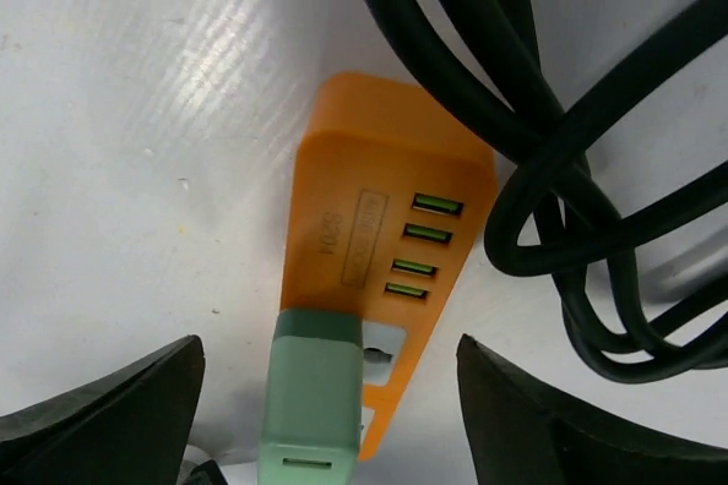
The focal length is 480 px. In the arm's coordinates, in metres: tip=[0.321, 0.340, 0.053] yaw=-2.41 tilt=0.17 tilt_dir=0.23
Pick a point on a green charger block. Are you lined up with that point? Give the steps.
Green charger block: pixel (309, 443)
Where the gripper would land: (328, 351)
Offset right in the picture ≈ 0.001 m
Offset up in the picture ≈ 0.001 m
Picture right, in the arm's axes = (cos(yaw), sin(yaw)) = (cos(-2.41), sin(-2.41)) = (-0.744, -0.668)
Picture up, in the arm's axes = (-sin(yaw), cos(yaw)) = (0.668, -0.744)
Move = offset right * picture right + offset up * picture up = 0.001 * (-0.744, -0.668) + 0.001 * (0.668, -0.744) = (0.000, -0.001) m
Goal = tip + move = (0.321, 0.340) + (0.000, -0.001) = (0.321, 0.339) m
Distance to move = sqrt(0.000^2 + (-0.001)^2) = 0.001 m
Lined up (within 0.02 m)? 0.001 < 0.02, so yes
